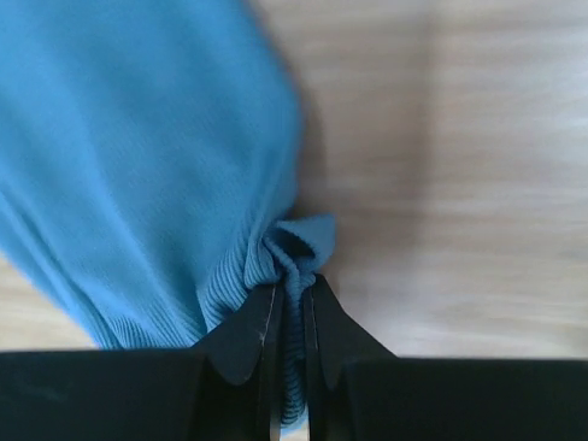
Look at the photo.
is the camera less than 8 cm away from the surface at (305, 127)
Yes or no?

No

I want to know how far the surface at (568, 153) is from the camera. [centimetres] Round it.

11 cm

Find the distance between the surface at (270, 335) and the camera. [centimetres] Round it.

9 cm

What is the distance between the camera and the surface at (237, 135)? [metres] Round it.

0.12 m

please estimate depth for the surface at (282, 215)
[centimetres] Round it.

13 cm

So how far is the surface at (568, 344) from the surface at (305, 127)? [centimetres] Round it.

10 cm

